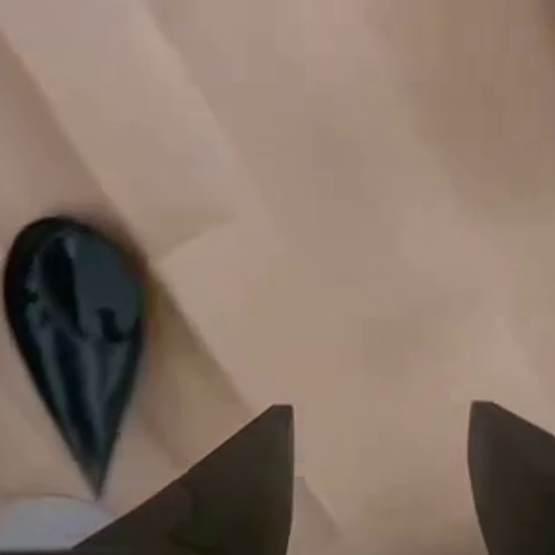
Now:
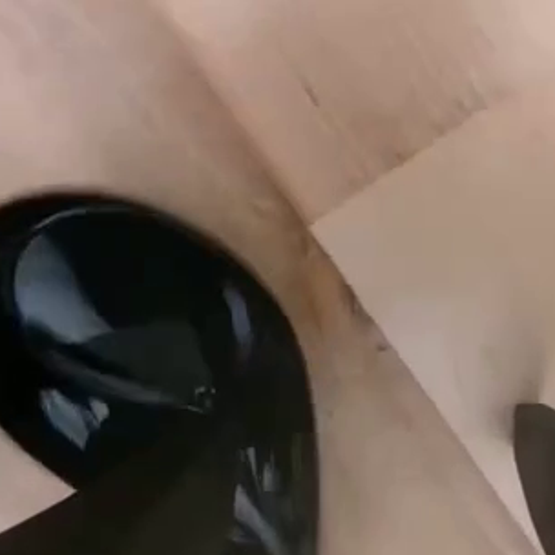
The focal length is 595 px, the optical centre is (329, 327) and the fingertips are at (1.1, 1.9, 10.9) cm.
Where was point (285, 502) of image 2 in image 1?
[114, 380]
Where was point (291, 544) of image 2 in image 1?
[107, 408]
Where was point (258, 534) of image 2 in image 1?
[91, 401]
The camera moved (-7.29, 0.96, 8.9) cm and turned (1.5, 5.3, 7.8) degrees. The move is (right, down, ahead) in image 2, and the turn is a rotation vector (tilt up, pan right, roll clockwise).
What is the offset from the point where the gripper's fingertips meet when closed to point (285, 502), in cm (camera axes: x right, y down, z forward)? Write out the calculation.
Match in image 1: (114, 380)
Lens distortion: small
Without the rotation = (114, 380) rotated by (-1.5, -5.3, -7.8) degrees = (60, 432)
Shift in x = 60 - 285 = -225 px
Pixels from centre = 60 - 329 = -269 px
Depth = (focal length × move right - pixels from centre × move ahead) / shift = (595 × (-7.29) - (-269) × 8.9) / (-225) = (-4337.55 - (-2394.1)) / (-225) = -1943.45 / (-225) = 8.6 cm
Right of the camera = (x - centre x) × depth / focal length = (285 - 329) × 8.6 / 595 = -0.6 cm
Down from the camera = (y - centre y) × depth / focal length = (502 - 327) × 8.6 / 595 = 2.5 cm
Offset = (right, down, depth) - fingertips = (-0.6, 2.5, 8.6) - (1.1, 1.9, 10.9) = (-1.7, 0.6, -2.3) cm
Between the fingers? yes
